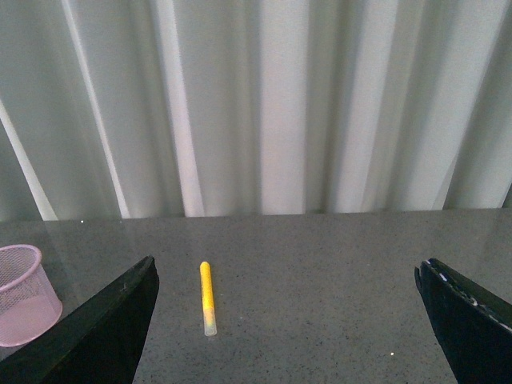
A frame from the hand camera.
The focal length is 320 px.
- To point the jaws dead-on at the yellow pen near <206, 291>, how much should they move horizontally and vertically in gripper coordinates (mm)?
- 82 millimetres to the left / 286 millimetres down.
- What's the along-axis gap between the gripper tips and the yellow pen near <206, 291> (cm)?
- Around 25.8 centimetres.
